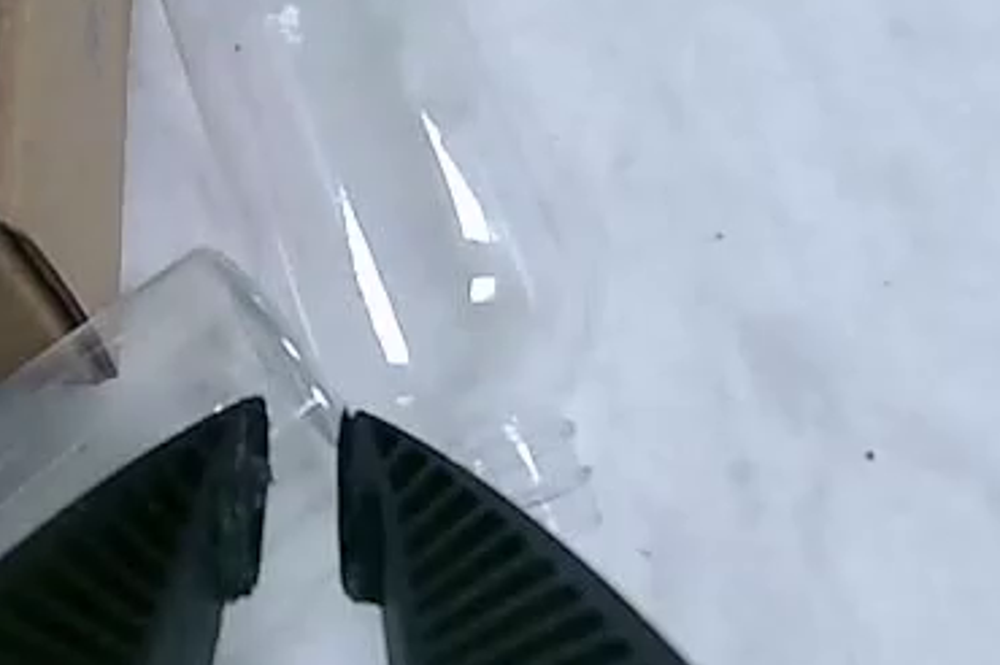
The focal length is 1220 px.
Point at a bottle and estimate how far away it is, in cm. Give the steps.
Pixel: (366, 141)
Opposite edges: (241, 198), (496, 99)
Size in pixels = √((496 − 241)² + (198 − 99)²) = 274 px
Actual size ≈ 4.3 cm
Distance = focal length × actual size / size in pixels = 1220 × 4.3 / 274 = 19.1 cm
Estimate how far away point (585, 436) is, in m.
0.17
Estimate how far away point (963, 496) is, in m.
0.17
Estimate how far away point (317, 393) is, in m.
0.18
